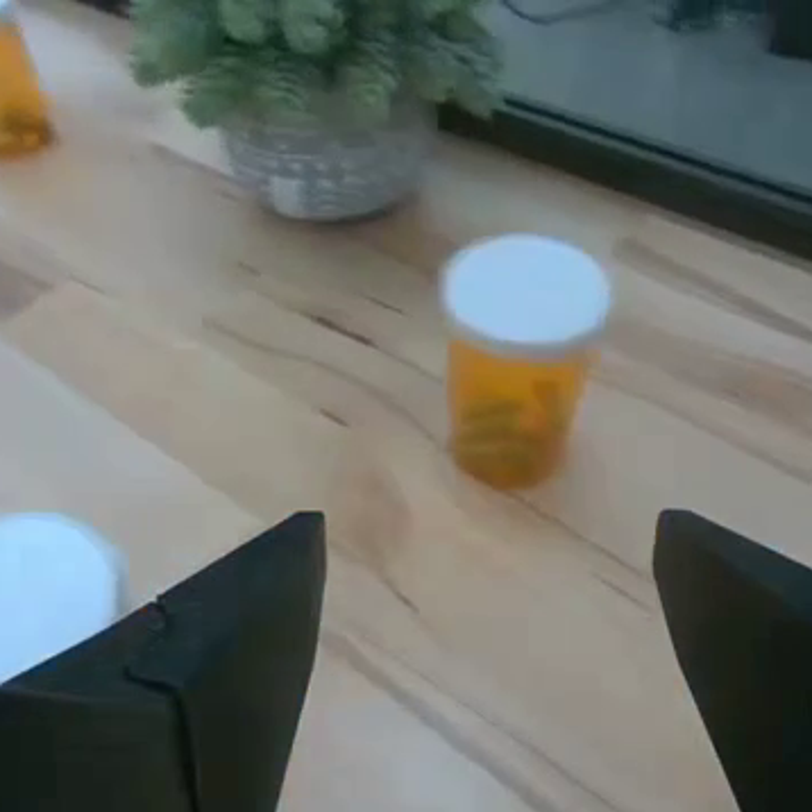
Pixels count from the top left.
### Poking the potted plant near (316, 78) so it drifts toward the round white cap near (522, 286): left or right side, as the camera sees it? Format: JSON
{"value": "left"}

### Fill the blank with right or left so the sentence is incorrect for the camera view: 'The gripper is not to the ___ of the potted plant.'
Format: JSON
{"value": "right"}

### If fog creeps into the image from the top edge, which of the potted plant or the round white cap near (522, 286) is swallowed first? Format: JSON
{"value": "the potted plant"}

